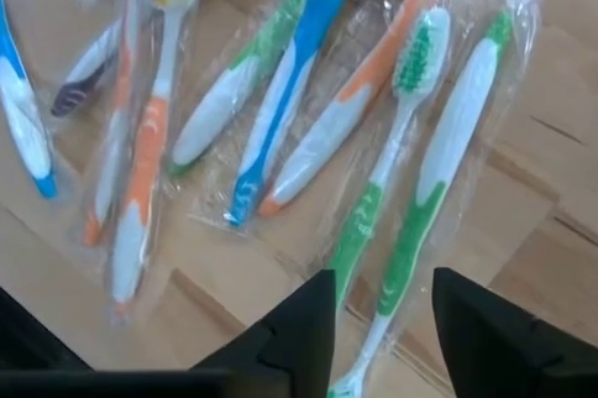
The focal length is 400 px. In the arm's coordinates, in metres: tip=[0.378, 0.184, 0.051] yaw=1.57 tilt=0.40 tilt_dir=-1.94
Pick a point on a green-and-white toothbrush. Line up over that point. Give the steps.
Green-and-white toothbrush: at (425, 203)
Where the gripper would land: (427, 237)
Error right in the image ≈ -0.001 m
Error up in the image ≈ 0.013 m
Image right, in the arm's axes = (cos(yaw), sin(yaw)) = (cos(1.57), sin(1.57)) = (0.001, 1.000)
Image up, in the arm's axes = (-sin(yaw), cos(yaw)) = (-1.000, 0.001)
Move = error right × image right + error up × image up = -0.001 × (0.001, 1.000) + 0.013 × (-1.000, 0.001) = (-0.013, -0.001) m
Goal = tip + move = (0.378, 0.184) + (-0.013, -0.001) = (0.365, 0.183) m
Length of the move = √((-0.013)² + (-0.001)²) = 0.013 m
Lined up before the move (within 0.02 m)? 0.013 < 0.02, so yes
